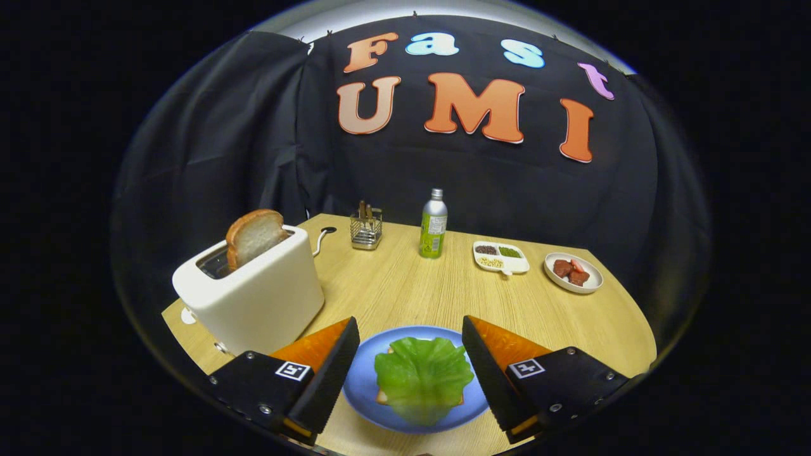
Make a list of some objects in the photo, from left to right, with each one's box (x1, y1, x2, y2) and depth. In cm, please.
1. bread slice: [226, 209, 289, 272], 20.0 cm
2. orange letter: [337, 77, 401, 134], 77.9 cm
3. metal wire utensil holder: [350, 208, 383, 250], 59.9 cm
4. green bottle: [419, 188, 447, 258], 51.2 cm
5. orange letter: [425, 73, 525, 144], 54.3 cm
6. white divided dish: [473, 241, 530, 276], 51.4 cm
7. red meat piece: [553, 260, 573, 278], 47.9 cm

